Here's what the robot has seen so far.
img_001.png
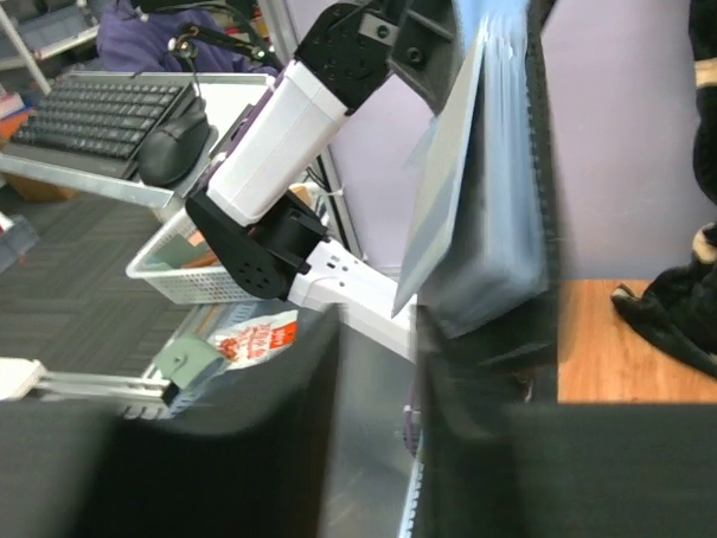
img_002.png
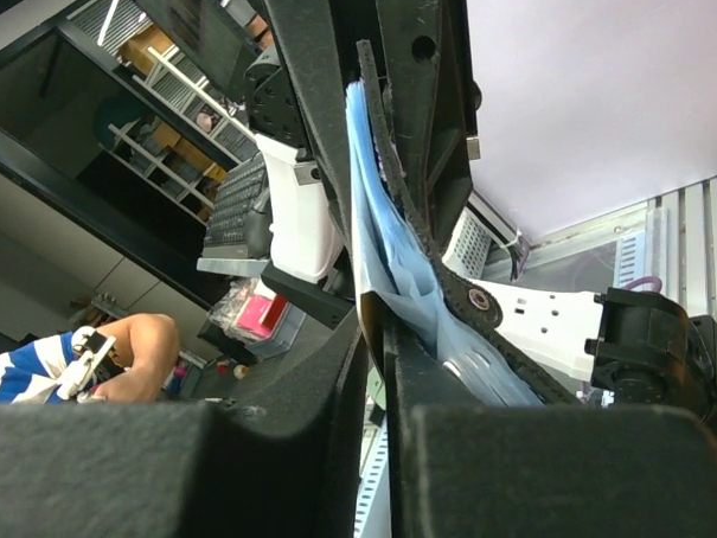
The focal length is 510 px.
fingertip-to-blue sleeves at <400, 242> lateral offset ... Right: 0.6cm.
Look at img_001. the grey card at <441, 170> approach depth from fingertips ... 0.8cm.
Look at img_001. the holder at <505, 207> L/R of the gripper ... Right.
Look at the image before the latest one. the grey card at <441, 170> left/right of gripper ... Right.
